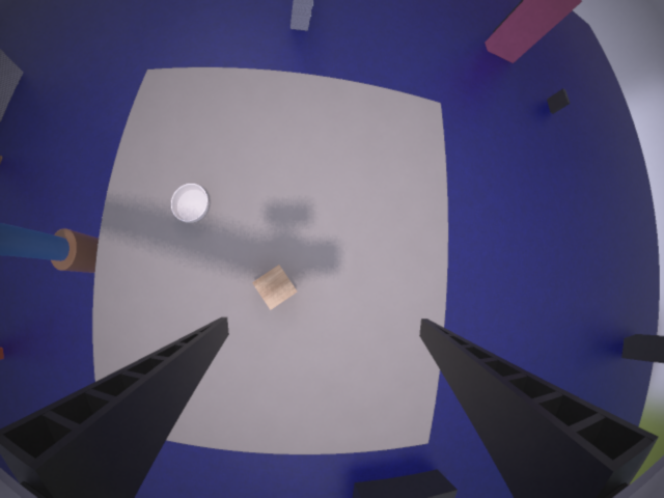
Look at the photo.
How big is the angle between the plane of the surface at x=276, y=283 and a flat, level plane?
0°
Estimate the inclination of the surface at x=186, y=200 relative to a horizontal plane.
1°
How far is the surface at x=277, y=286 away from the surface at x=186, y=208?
24 cm
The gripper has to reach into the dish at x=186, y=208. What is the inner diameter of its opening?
7 cm
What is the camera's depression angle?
78°
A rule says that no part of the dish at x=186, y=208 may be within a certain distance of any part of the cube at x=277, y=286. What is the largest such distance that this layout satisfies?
16 cm
